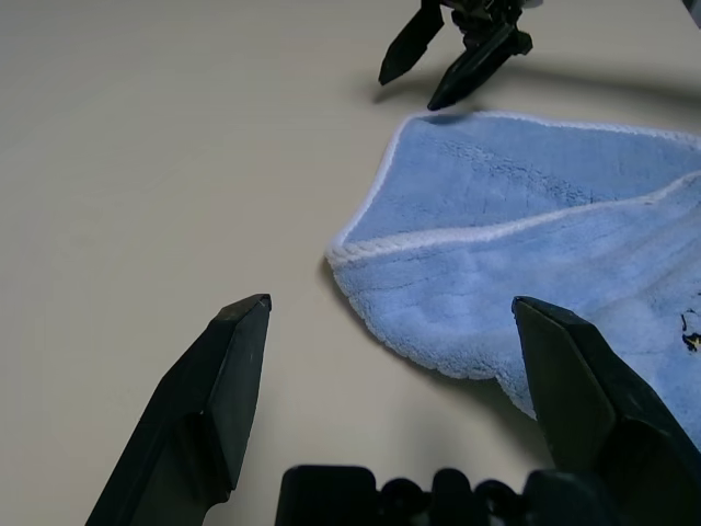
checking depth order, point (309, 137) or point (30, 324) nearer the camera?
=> point (30, 324)
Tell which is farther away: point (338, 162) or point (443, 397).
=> point (338, 162)
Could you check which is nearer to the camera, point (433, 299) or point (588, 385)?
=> point (588, 385)
